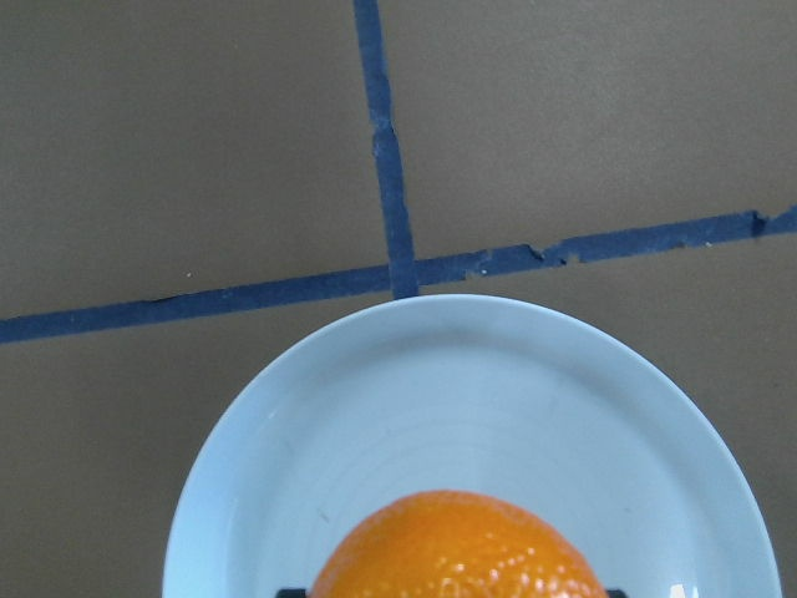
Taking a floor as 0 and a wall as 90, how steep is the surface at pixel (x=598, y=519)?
About 2°.

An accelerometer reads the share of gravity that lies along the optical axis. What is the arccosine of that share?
About 12°.

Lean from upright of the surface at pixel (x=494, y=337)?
About 65°.

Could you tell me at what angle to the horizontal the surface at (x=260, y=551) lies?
About 19°.

